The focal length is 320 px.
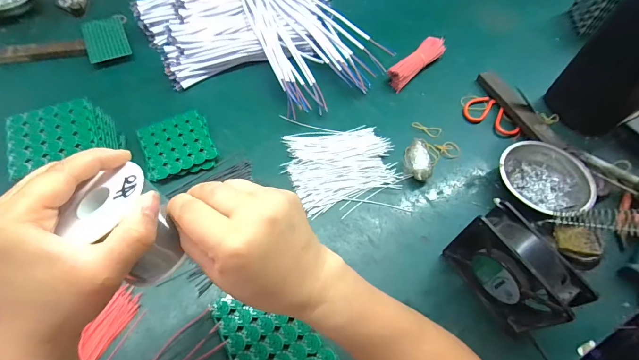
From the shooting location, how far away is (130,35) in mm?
644

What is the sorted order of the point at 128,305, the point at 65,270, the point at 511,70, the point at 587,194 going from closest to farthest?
the point at 65,270
the point at 128,305
the point at 587,194
the point at 511,70

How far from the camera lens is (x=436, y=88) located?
0.616m

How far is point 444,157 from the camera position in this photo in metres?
0.525

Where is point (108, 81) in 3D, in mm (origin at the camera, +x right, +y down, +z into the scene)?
(-384, -180, 586)

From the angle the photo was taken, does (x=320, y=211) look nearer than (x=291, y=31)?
Yes

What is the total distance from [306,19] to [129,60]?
1.144 feet

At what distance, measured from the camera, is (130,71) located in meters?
0.600

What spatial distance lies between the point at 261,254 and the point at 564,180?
51.7 cm

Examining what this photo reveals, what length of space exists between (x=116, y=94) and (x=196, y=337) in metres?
0.442

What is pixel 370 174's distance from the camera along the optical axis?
19.64 inches

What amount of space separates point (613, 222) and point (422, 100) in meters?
0.342

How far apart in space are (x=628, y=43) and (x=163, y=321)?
75.8 centimetres

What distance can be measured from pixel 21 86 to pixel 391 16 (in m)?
0.746

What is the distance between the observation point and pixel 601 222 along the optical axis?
0.479 m

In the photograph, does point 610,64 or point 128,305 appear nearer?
point 128,305

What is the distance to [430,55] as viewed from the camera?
0.629 metres

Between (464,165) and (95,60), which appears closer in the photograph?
(464,165)

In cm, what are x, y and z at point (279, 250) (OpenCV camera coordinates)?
(-2.4, 4.2, 19.2)

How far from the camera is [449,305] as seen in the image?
401 mm

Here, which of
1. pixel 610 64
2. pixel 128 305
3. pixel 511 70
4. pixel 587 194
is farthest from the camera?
pixel 511 70

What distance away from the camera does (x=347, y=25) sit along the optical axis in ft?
2.125

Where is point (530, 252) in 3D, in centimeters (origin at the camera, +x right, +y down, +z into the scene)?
(20.8, 7.1, 31.7)
